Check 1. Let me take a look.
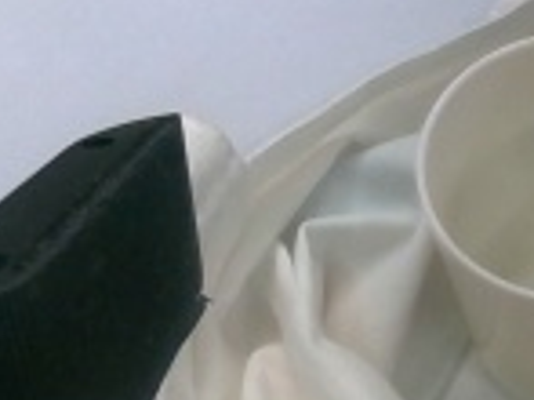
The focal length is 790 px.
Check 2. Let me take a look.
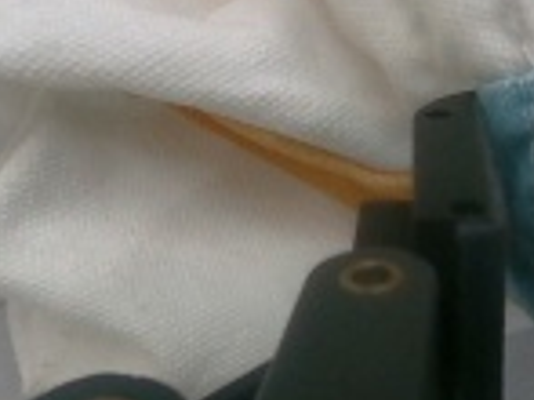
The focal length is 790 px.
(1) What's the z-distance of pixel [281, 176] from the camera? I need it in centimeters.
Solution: 13.4 cm
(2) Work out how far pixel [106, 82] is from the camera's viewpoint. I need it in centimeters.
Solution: 11.8 cm
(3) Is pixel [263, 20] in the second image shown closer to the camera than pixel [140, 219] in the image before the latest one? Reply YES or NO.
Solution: NO
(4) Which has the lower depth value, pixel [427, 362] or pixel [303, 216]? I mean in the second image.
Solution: pixel [427, 362]
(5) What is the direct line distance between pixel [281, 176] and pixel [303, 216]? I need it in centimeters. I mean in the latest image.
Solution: 0.8 cm
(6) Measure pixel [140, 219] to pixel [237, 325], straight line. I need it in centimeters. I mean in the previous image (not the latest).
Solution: 11.8 cm
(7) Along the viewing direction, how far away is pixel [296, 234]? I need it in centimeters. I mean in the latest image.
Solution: 13.1 cm
